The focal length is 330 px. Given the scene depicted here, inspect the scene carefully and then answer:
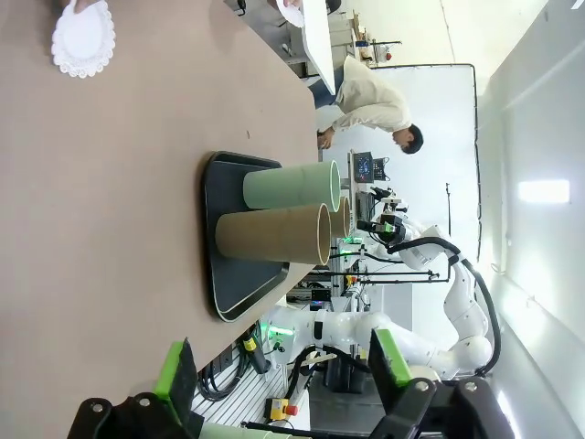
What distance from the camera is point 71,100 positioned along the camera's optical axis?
0.238 metres

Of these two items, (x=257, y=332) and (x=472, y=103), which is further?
(x=472, y=103)

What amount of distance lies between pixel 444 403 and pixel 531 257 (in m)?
3.655

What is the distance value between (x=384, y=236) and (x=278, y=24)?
10.053 ft

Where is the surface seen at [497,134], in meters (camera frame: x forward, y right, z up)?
(3.408, 2.528, 1.080)

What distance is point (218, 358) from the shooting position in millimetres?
719

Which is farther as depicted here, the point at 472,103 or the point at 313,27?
the point at 472,103

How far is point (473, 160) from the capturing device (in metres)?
3.250

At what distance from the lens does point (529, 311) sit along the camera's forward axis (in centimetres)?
273.8

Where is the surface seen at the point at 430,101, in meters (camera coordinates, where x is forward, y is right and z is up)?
(3.160, 1.492, 1.292)

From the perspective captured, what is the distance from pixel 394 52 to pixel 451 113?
169.6 centimetres

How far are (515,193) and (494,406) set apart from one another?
158.59 inches

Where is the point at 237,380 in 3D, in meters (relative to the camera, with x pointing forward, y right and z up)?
(0.806, -0.142, -0.415)

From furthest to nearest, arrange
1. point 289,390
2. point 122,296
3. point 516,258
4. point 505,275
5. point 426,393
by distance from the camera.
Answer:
point 505,275
point 516,258
point 289,390
point 122,296
point 426,393

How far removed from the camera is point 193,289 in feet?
1.392

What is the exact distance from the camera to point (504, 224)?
3548mm

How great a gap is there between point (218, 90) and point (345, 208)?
0.329 metres

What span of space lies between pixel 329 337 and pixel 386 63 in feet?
13.958

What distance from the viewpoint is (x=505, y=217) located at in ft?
11.525

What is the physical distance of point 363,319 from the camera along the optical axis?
0.957 m

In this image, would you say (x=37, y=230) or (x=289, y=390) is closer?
(x=37, y=230)

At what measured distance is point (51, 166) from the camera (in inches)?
8.80

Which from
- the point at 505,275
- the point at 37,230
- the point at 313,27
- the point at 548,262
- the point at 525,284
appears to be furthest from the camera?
the point at 505,275
